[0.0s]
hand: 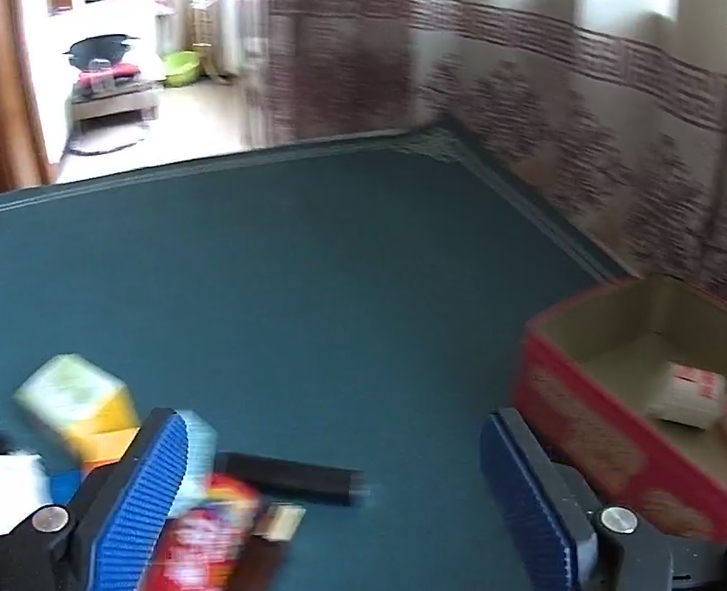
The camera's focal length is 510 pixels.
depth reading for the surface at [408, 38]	0.642 m.
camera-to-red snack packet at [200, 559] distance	0.208 m.
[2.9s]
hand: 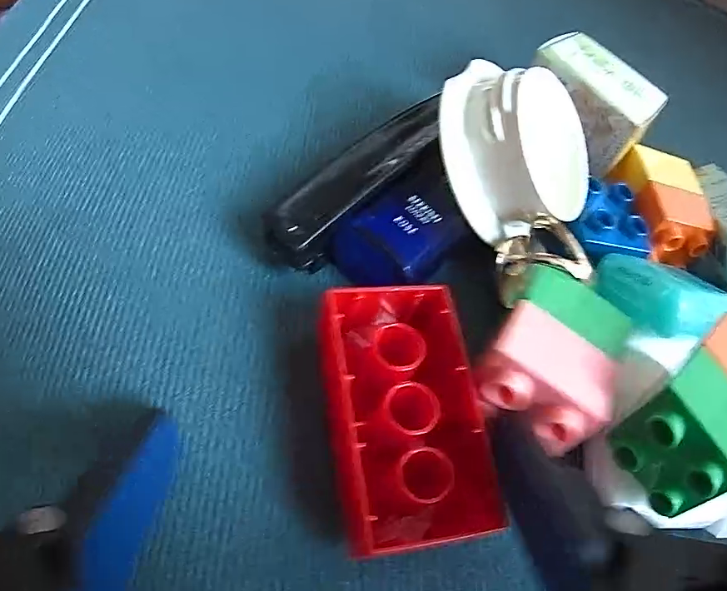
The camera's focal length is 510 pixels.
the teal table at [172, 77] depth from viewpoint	0.187 m.
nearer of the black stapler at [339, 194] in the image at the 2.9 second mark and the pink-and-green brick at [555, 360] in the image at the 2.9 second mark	The pink-and-green brick.
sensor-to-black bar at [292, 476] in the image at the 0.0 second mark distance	0.261 m.
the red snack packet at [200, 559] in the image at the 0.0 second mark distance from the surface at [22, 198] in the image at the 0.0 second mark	0.507 m.
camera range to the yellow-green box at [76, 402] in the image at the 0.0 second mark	0.251 m.
